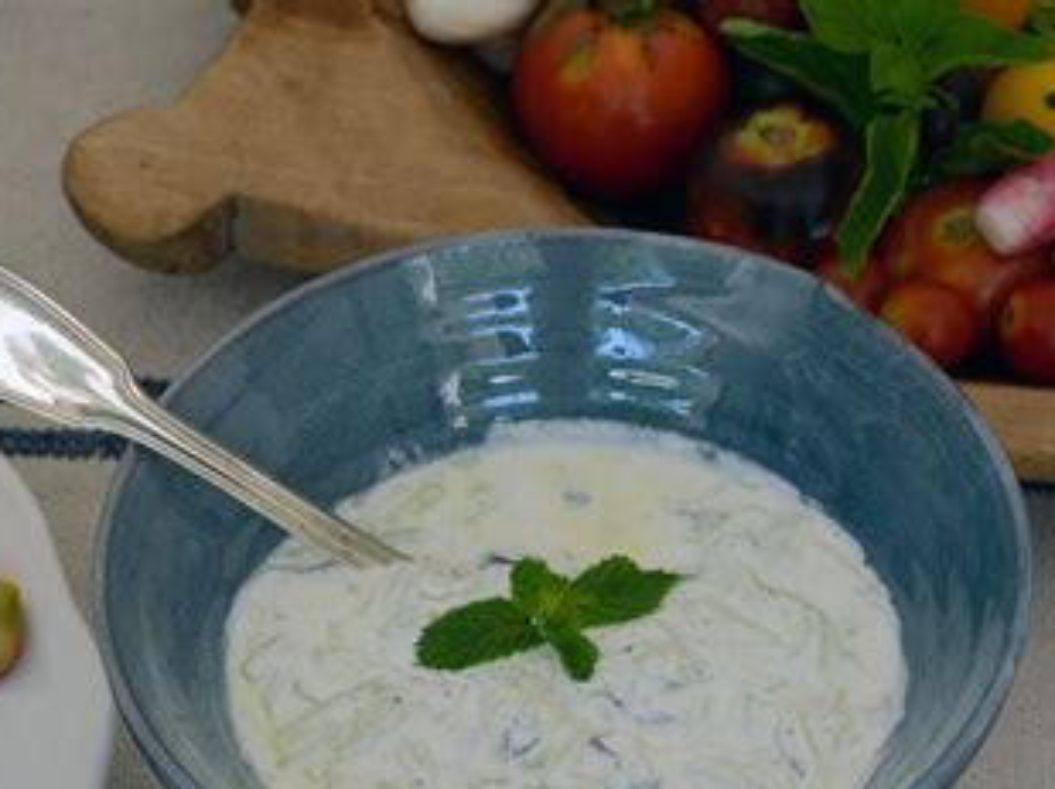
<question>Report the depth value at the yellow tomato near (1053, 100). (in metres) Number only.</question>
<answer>0.796</answer>
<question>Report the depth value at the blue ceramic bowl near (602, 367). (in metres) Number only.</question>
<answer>0.703</answer>
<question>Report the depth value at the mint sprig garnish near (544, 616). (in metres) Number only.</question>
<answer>0.643</answer>
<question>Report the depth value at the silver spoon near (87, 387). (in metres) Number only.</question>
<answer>0.686</answer>
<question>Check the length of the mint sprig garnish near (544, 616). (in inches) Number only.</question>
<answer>2.0</answer>
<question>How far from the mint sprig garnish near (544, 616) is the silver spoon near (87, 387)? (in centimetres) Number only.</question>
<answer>10.9</answer>
